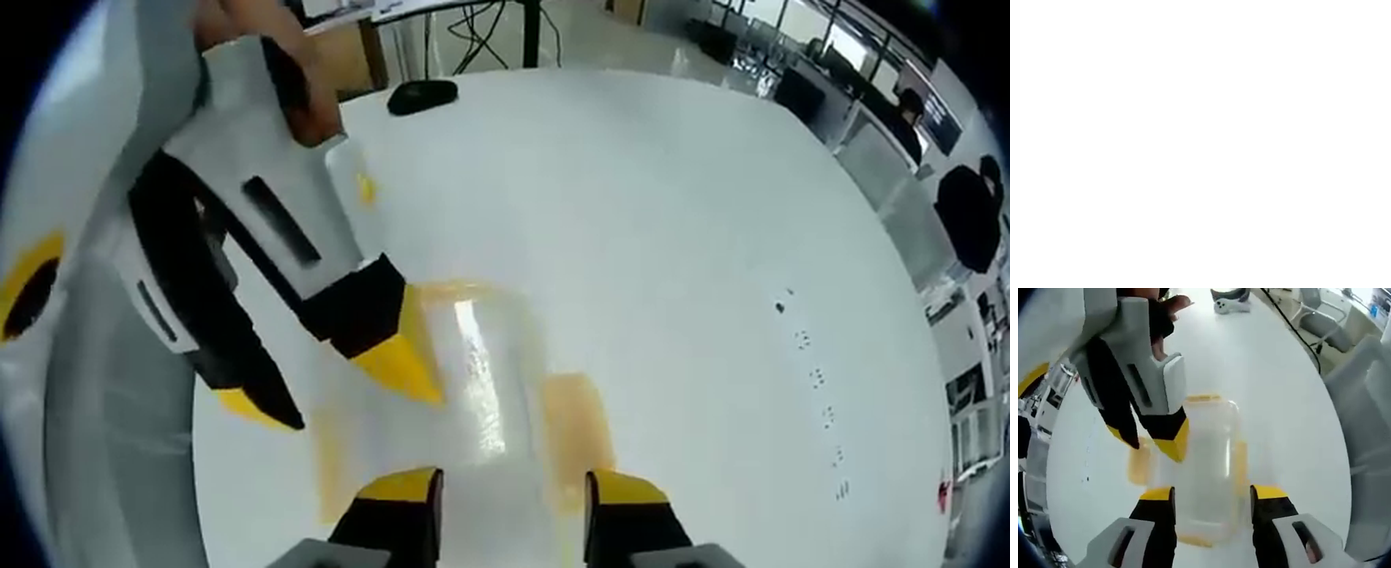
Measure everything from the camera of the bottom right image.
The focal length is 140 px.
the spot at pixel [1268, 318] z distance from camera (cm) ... 34
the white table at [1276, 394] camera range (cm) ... 23
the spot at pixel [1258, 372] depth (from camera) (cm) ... 26
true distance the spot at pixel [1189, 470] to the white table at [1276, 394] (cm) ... 21
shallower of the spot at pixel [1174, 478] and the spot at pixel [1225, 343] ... spot at pixel [1174, 478]
